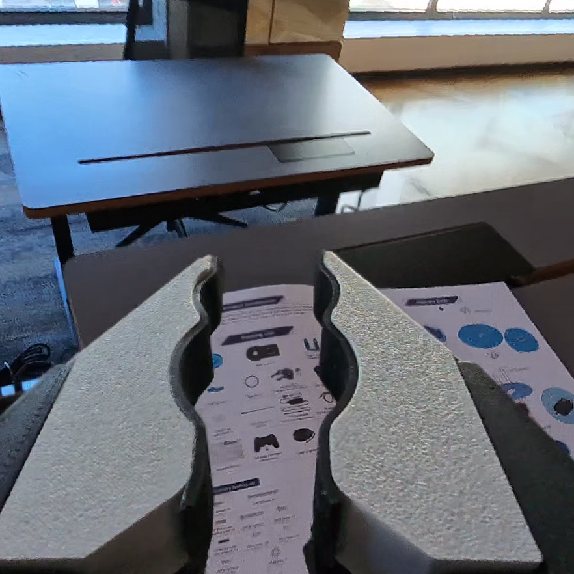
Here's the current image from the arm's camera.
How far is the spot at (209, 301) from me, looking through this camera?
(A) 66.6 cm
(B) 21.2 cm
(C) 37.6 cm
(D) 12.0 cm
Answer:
(D) 12.0 cm
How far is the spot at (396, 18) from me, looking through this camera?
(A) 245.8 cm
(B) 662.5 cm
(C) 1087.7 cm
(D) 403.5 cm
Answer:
(D) 403.5 cm
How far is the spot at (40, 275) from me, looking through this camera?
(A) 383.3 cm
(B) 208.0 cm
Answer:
(B) 208.0 cm
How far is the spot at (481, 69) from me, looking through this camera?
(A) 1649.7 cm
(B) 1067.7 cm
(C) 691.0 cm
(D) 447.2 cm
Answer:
(D) 447.2 cm
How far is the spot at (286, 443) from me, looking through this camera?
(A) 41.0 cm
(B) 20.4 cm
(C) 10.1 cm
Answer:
(A) 41.0 cm
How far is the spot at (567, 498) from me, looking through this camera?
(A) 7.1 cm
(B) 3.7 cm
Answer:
(A) 7.1 cm
